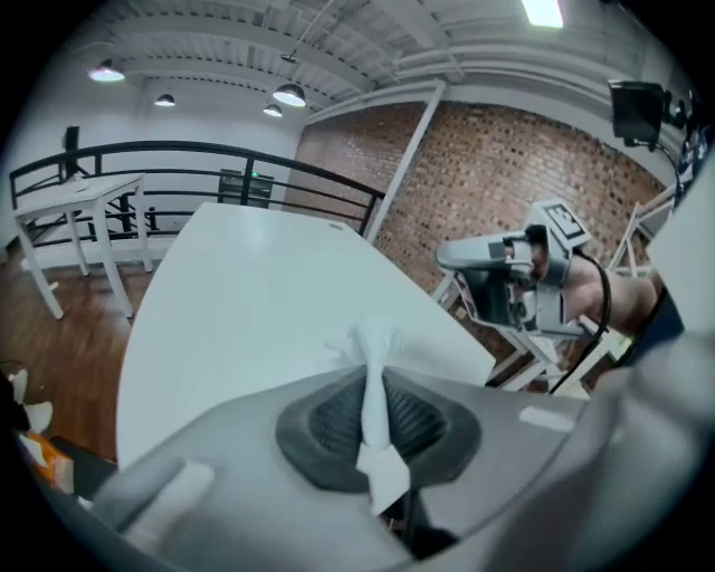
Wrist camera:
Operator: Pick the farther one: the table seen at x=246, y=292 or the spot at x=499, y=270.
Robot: The table seen at x=246, y=292
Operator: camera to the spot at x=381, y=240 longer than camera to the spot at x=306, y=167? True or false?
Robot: True
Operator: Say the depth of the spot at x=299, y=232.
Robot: Approximately 49.2 centimetres
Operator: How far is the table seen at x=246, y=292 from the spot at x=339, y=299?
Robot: Approximately 16.0 centimetres
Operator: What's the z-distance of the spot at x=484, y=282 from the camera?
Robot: Approximately 17.8 centimetres
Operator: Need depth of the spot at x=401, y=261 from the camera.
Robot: Approximately 187.2 centimetres
